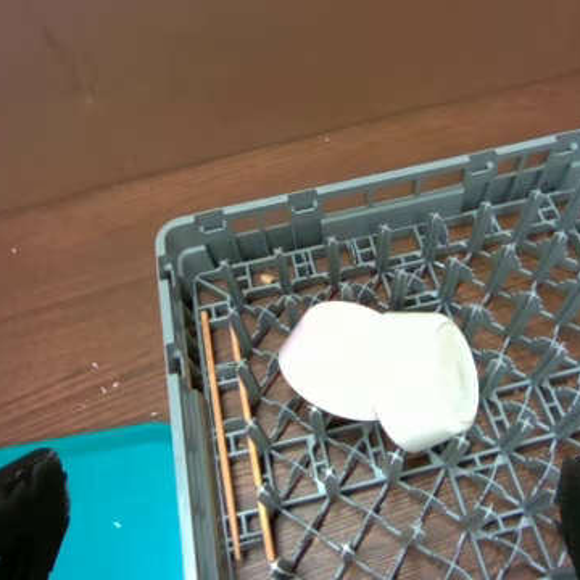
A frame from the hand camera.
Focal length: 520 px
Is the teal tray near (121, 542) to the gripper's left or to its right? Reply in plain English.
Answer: It's left for the teal tray.
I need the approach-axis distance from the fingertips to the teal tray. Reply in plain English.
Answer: Approx. 253 mm.
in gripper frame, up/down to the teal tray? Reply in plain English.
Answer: Just 326 mm down.
